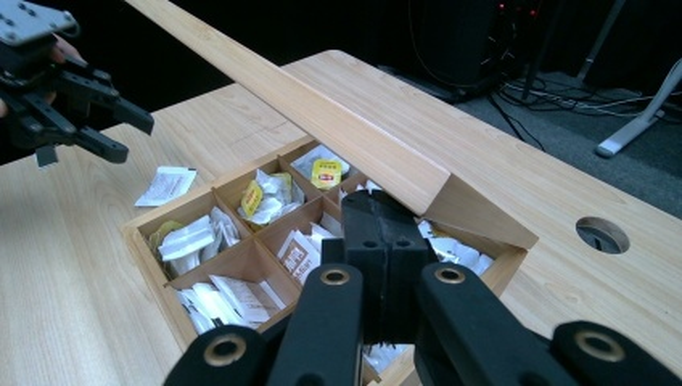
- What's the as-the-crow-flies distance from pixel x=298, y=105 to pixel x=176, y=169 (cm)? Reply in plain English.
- A string stretched from pixel x=298, y=105 to pixel x=176, y=169 would measure 38.1 centimeters.
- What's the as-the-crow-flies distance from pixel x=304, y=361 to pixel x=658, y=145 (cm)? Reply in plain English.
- A string stretched from pixel x=304, y=361 to pixel x=658, y=145 would measure 208.7 centimeters.
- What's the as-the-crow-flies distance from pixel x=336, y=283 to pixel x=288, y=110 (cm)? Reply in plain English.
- A string stretched from pixel x=336, y=283 to pixel x=288, y=110 would measure 6.4 centimeters.
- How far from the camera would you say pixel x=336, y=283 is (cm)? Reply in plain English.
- Seen from the camera, pixel x=336, y=283 lies at a depth of 6.7 centimeters.
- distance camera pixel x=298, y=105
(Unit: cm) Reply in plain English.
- The range from the camera to pixel x=298, y=105 is 10.9 centimeters.
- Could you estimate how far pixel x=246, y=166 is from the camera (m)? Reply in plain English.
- From the lens, pixel x=246, y=166 is about 0.331 meters away.
